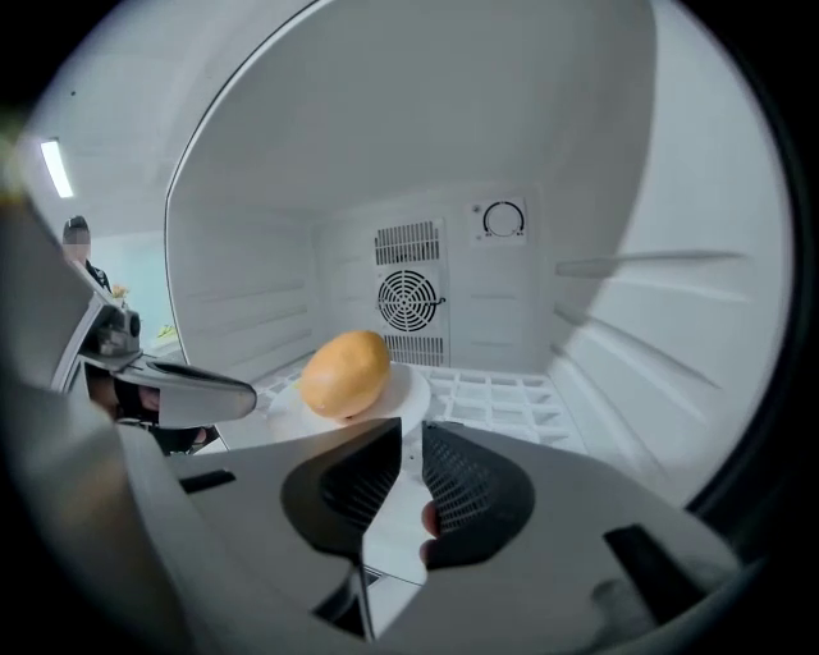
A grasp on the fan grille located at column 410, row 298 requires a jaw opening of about 79 mm.
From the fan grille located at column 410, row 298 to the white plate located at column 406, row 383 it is 103 mm.
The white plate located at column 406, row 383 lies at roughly 194 mm from the camera.
